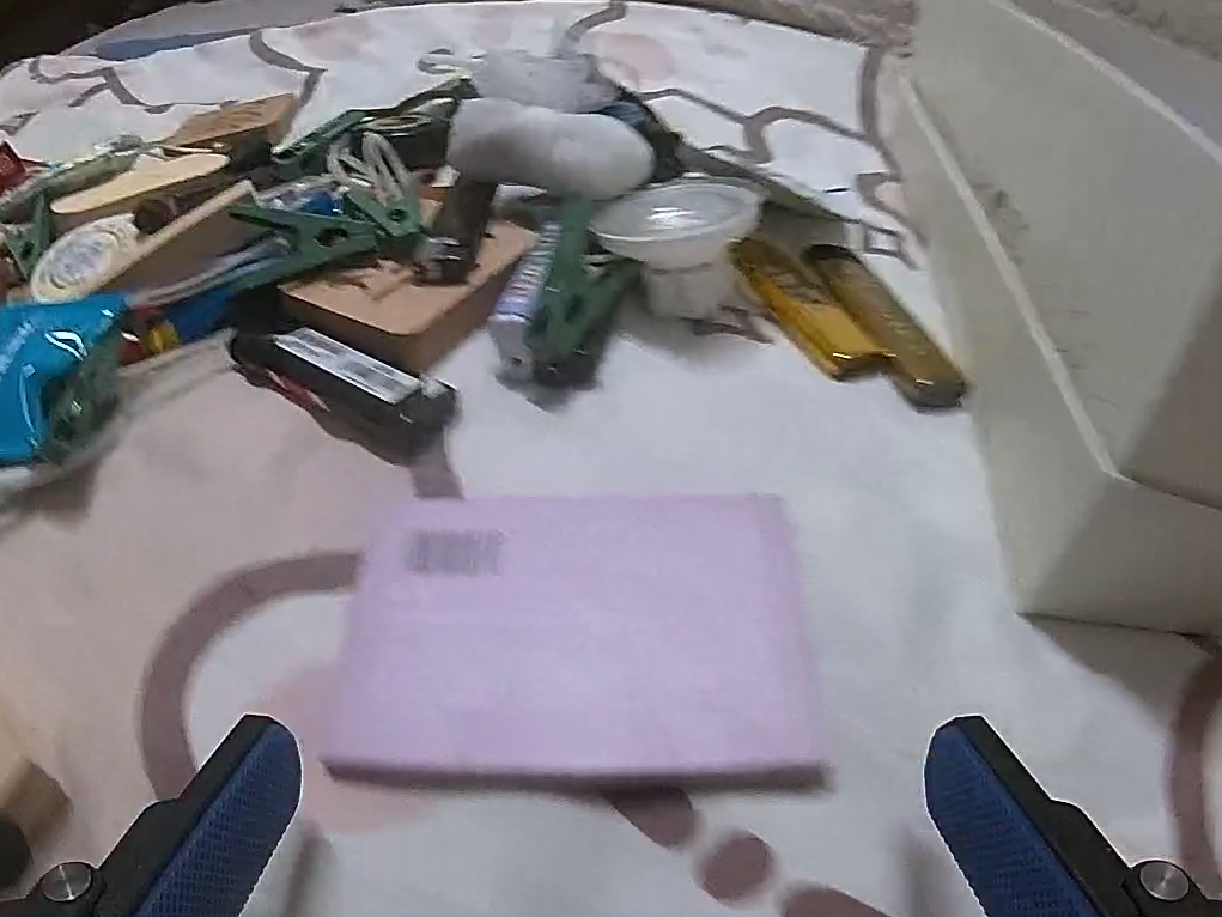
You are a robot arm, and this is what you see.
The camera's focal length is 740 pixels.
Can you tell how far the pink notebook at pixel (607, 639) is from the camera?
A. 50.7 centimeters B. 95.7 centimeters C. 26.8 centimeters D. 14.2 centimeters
D.
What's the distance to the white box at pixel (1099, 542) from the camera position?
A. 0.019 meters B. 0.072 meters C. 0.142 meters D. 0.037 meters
C.
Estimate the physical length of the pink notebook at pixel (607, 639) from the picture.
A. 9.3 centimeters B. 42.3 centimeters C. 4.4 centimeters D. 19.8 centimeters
A.
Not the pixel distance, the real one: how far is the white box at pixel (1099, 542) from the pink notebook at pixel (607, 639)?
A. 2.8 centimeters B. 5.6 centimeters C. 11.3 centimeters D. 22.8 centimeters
C.
